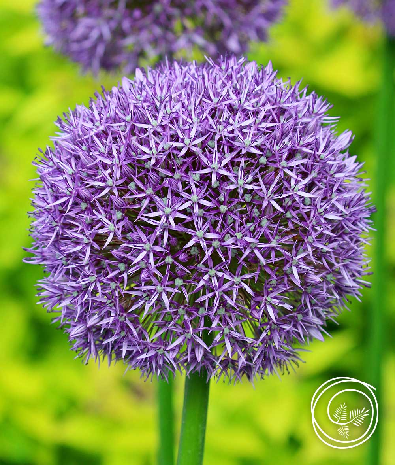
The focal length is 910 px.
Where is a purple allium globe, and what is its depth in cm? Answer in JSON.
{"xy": [198, 220], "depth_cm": 31.1}
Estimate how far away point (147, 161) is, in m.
0.315
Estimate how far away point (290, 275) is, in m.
0.319
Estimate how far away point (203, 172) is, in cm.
31.0
